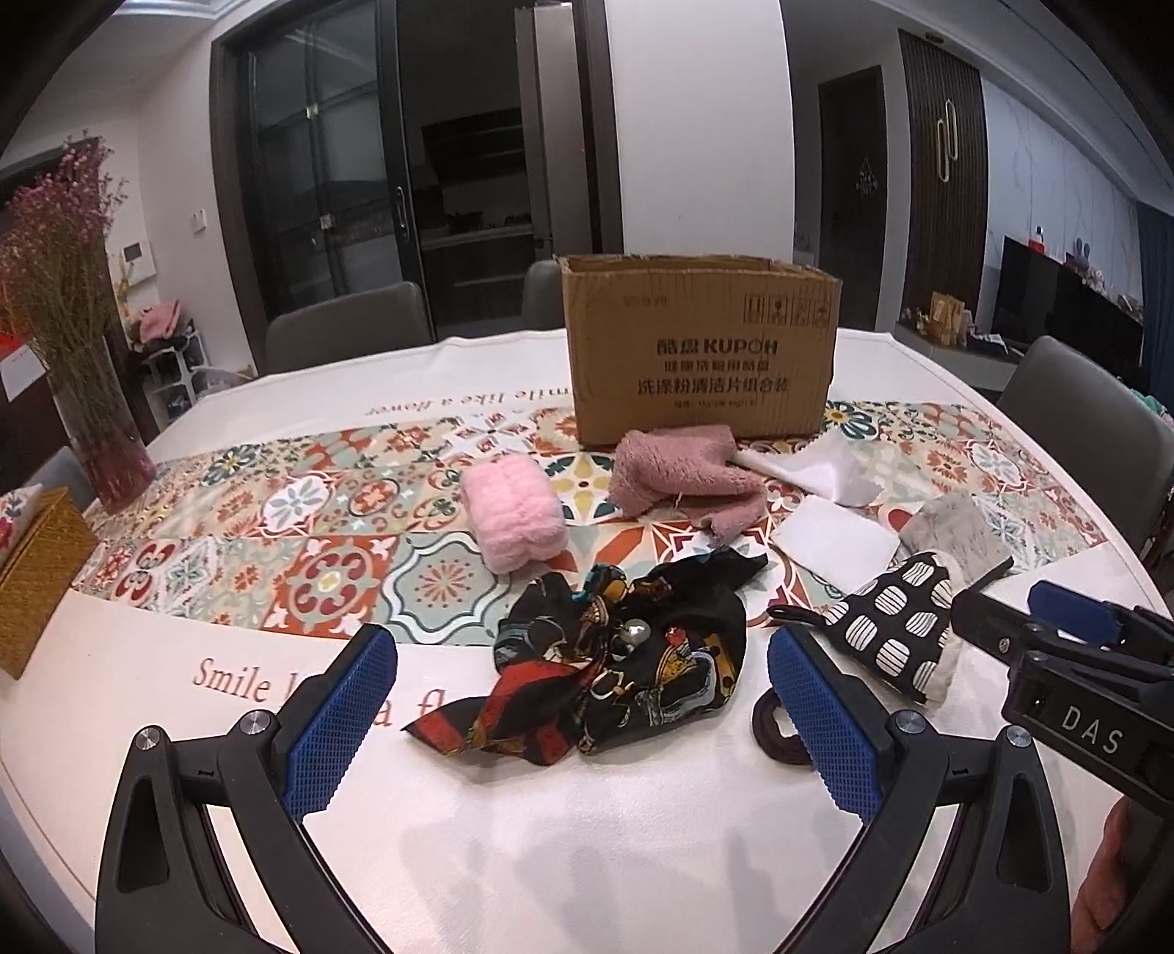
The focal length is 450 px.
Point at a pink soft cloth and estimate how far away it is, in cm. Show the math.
Pixel: (515, 508)
Edge pixels: (472, 524), (556, 496)
Span in pixels = sqrt((556 - 472)^2 + (524 - 496)^2) = 89 px
True span ≈ 5.4 cm
Distance = focal length * true span / span in pixels = 450 * 5.4 / 89 = 27.3 cm
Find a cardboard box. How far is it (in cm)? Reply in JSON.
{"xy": [715, 339], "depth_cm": 32.9}
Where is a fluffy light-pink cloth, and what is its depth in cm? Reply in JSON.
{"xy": [658, 465], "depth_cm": 29.7}
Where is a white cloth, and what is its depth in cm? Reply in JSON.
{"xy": [825, 538], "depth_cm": 27.7}
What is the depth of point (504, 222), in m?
3.018
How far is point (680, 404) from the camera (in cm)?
36.4
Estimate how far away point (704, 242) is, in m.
1.269
